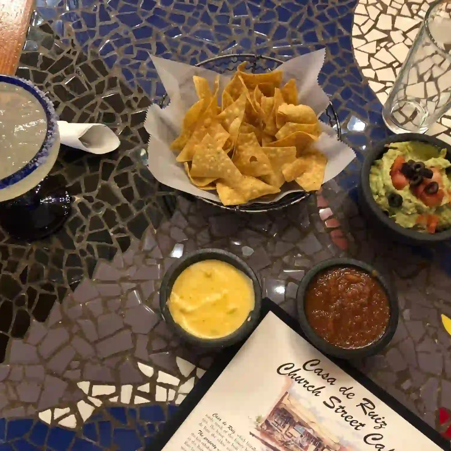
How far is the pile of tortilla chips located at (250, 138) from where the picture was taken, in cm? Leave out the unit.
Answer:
66.4
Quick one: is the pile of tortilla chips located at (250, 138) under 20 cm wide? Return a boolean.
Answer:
true
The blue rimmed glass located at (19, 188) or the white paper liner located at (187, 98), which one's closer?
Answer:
blue rimmed glass
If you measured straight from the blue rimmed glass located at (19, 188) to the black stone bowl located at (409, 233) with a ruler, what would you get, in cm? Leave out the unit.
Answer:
33.5
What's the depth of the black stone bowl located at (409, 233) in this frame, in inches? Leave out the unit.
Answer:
24.7
